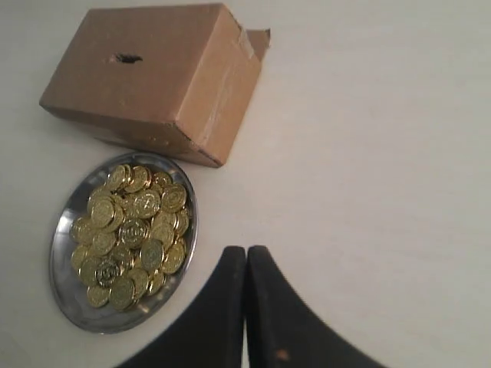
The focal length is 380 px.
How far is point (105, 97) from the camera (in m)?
0.39
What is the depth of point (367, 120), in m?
0.38
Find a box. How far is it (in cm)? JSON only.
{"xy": [153, 76], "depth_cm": 36.9}
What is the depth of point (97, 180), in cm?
48.4
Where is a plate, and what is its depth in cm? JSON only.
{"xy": [64, 294], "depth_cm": 43.8}
